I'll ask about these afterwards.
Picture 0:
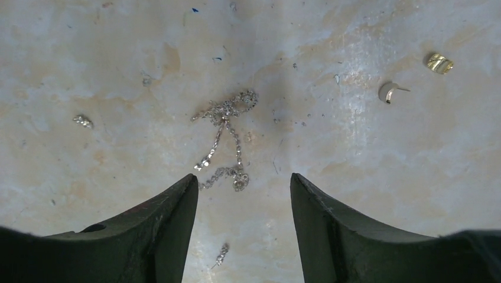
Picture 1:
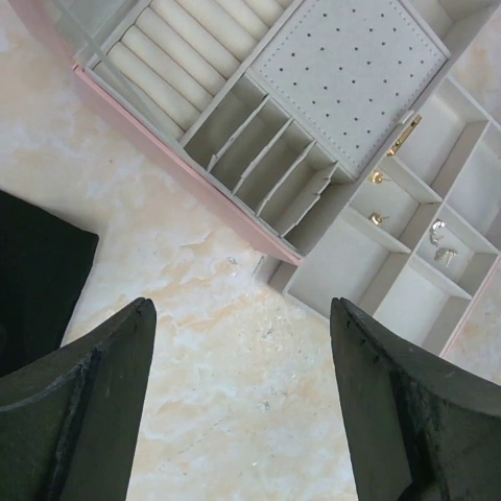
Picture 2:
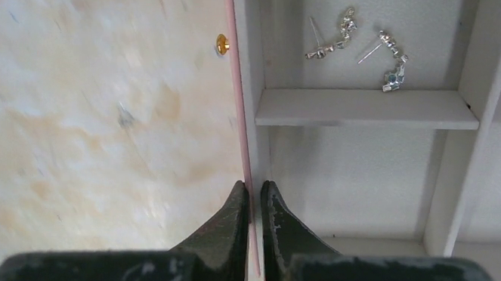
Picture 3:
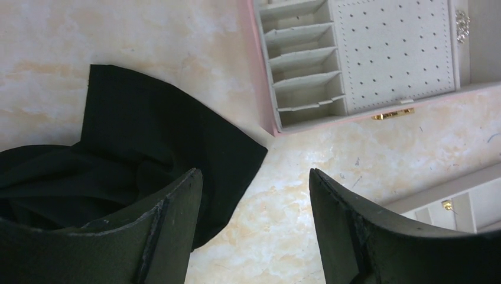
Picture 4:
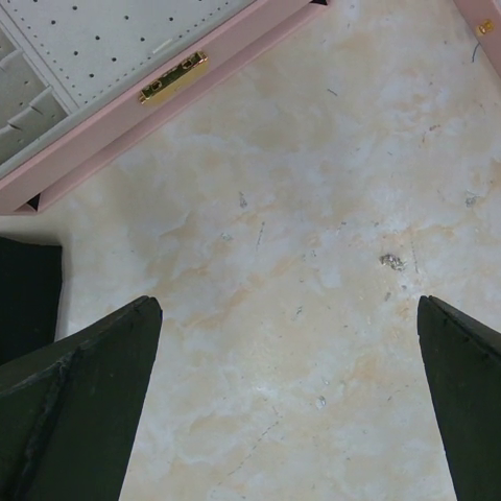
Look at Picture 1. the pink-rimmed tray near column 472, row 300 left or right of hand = right
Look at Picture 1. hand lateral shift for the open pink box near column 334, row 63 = right by 61 mm
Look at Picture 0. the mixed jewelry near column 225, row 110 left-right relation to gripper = left
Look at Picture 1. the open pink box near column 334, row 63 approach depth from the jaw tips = 203 mm
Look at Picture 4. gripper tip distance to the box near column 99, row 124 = 133 mm
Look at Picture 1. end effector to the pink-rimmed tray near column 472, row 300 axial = 146 mm
